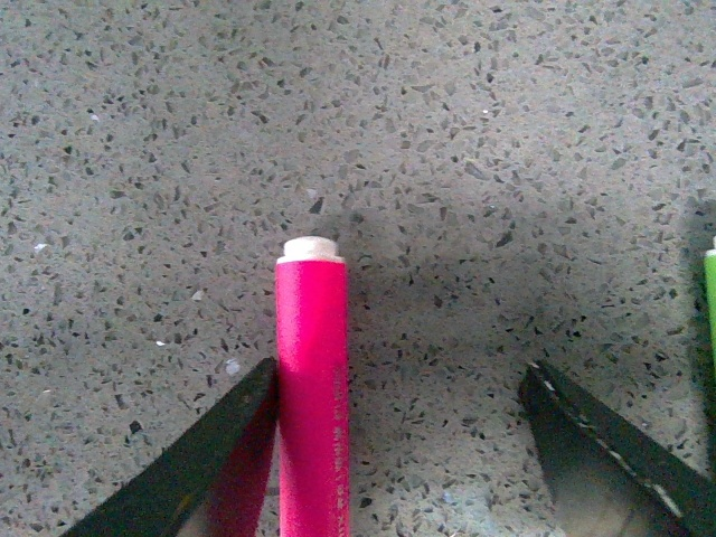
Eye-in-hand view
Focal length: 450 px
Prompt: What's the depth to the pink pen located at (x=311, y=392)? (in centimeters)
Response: Looks like 9.1cm.

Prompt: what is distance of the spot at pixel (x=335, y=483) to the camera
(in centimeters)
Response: I'd estimate 9.1cm.

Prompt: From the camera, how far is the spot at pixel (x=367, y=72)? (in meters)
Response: It's roughly 0.111m from the lens.

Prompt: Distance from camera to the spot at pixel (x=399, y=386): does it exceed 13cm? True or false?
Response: false

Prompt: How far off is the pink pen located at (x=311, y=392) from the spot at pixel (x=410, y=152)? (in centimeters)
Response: Estimated: 6.1cm.

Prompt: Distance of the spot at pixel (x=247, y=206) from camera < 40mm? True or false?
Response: false

